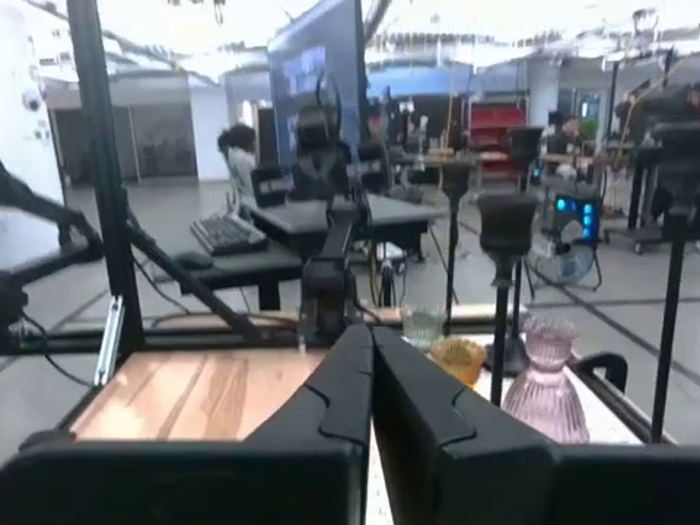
(1) Between the spot at pixel 333,21 and the spot at pixel 535,24, which is at greater depth?
Solution: spot at pixel 535,24
(2) Along the viewing direction, how far away is the spot at pixel 174,72, in feet? Number only.
Solution: 14.0
(3) please estimate depth for the spot at pixel 54,358
Give it in feet. Number only.
Solution: 2.7
(4) Taking depth into account, what's the distance between the spot at pixel 535,24 and the spot at pixel 585,289, in feet? Number only.
Solution: 9.1
(5) i need the depth for the spot at pixel 585,289
Give it in feet. Number only.
Solution: 11.8
(6) Could you figure out which of the spot at pixel 274,222 and the spot at pixel 656,73 is farther away?
Solution: spot at pixel 656,73
